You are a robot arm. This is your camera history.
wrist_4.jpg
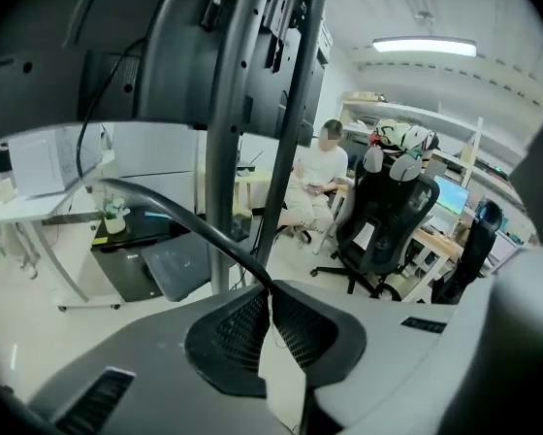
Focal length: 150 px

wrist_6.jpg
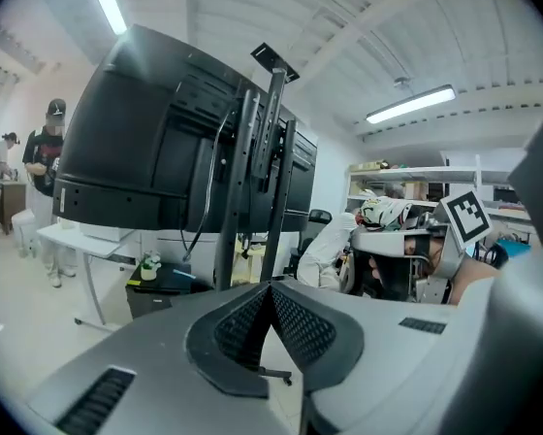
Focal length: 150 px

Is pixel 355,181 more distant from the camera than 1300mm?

yes

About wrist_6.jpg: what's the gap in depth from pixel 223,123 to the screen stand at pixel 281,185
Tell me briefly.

Roughly 177mm.

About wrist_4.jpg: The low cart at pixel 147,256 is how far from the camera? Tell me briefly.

The depth is 387mm.

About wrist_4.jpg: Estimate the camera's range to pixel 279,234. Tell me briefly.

1753mm or so.

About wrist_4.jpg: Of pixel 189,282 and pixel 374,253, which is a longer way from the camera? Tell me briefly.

Pixel 374,253 is further.

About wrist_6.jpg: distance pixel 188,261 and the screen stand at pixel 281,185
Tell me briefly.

1107mm

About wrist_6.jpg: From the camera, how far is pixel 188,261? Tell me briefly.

I'd estimate 1174mm.

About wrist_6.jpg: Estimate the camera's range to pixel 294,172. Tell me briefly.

I'd say 796mm.

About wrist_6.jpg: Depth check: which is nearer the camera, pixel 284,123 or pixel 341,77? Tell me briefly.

Pixel 284,123 is closer.

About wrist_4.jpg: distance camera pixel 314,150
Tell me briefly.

Somewhere near 1355mm.

